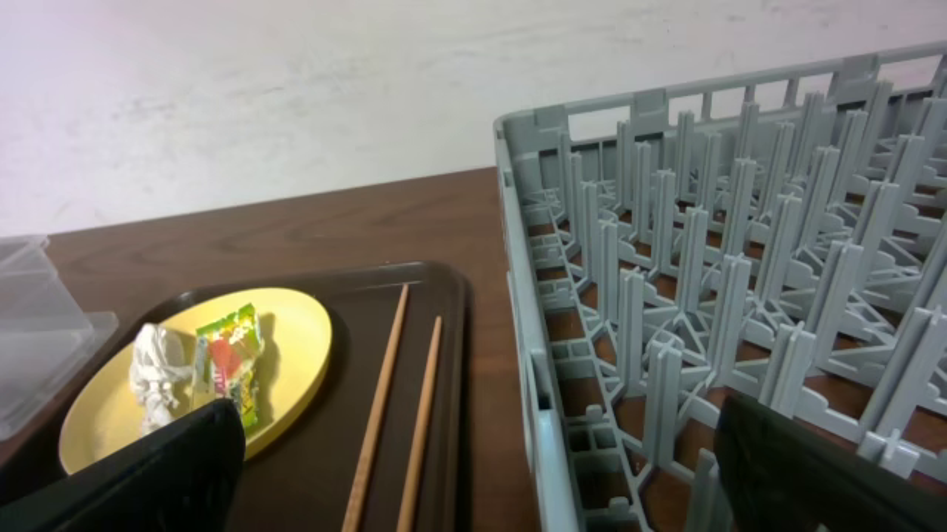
Question: How far is the chopstick @ (366,457) from the tool's pointing line, up or down, in the wrist camera image?
Answer: Down by 14.7 centimetres.

Question: What's the z-distance of the chopstick @ (366,457) from the camera?
Answer: 27.9 centimetres.

Question: What forward distance along the tool axis separates the fingertips from the plate @ (104,418)?
Answer: 18.6 centimetres.

Question: I need to line up with the chopstick @ (366,457). How far sideways?
Answer: Left by 6.1 centimetres.

Question: How far left/right must the TCP travel to sit in line with the plate @ (104,418)?
Answer: Left by 25.8 centimetres.

